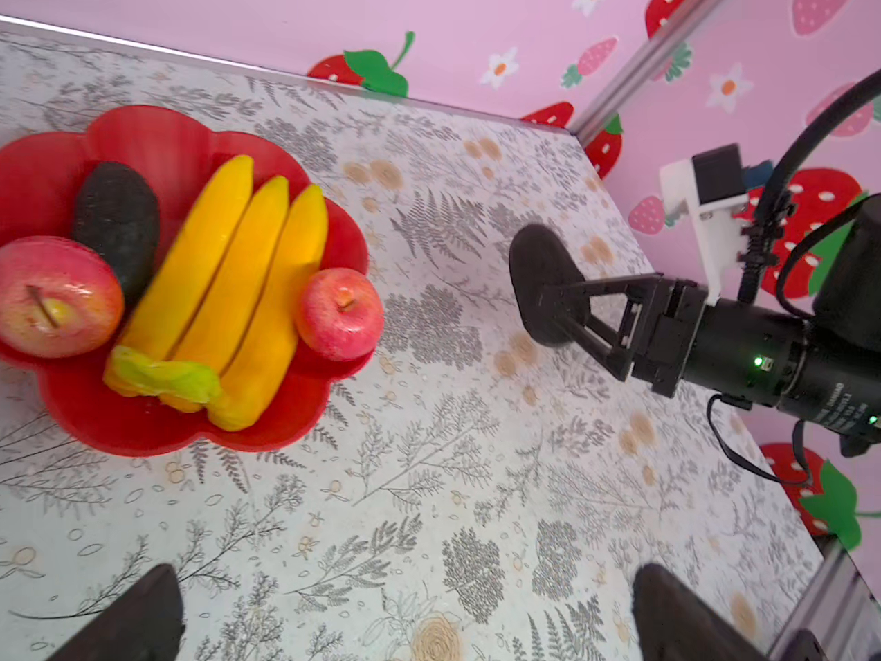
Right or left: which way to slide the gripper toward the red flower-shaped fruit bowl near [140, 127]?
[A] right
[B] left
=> [B] left
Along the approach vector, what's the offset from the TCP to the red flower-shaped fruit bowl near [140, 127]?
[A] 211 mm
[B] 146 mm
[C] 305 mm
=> [C] 305 mm
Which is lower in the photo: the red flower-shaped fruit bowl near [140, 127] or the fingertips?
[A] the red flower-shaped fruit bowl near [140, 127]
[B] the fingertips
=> [B] the fingertips
